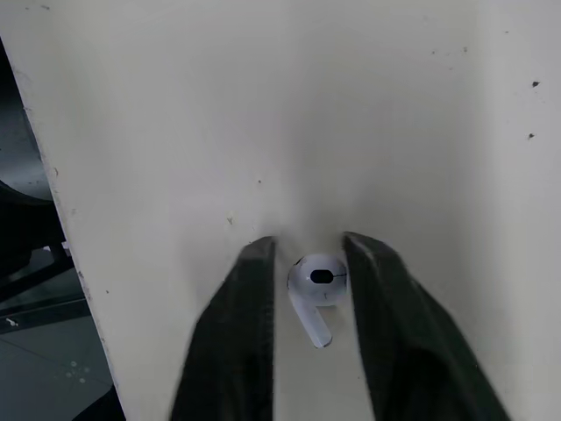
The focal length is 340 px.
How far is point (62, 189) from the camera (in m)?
0.11
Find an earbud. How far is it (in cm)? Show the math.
Pixel: (317, 285)
Opposite edges: (317, 253), (317, 347)
Span in pixels = 347 - 253 = 94 px
Actual span ~ 3.0 cm
Distance from the camera = focal length * actual span / span in pixels = 340 * 3.0 / 94 = 10.9 cm
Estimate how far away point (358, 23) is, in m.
0.09
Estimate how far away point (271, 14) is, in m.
0.09
